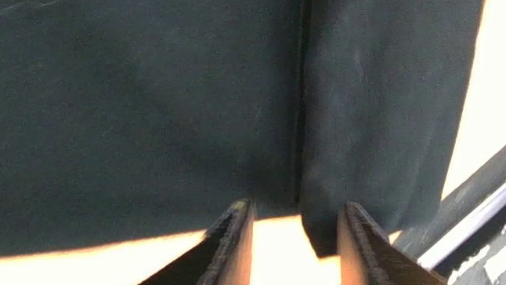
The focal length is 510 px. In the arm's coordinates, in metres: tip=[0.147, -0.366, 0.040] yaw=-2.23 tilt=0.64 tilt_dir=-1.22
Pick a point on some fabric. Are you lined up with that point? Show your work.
Fabric: at (113, 47)
Going straight down, the gripper lands at: (272, 187)
Error right in the image ≈ -0.045 m
Error up in the image ≈ 0.048 m
Image right, in the arm's axes = (cos(yaw), sin(yaw)) = (cos(-2.23), sin(-2.23)) = (-0.612, -0.790)
Image up, in the arm's axes = (-sin(yaw), cos(yaw)) = (0.790, -0.612)
Move = error right × image right + error up × image up = -0.045 × (-0.612, -0.790) + 0.048 × (0.790, -0.612) = (0.065, 0.006) m
Goal = tip + move = (0.147, -0.366) + (0.065, 0.006) = (0.212, -0.360) m
Length of the move = √(0.065² + 0.006²) = 0.065 m
Lined up (within 0.02 m)? 0.065 ≥ 0.02, so no
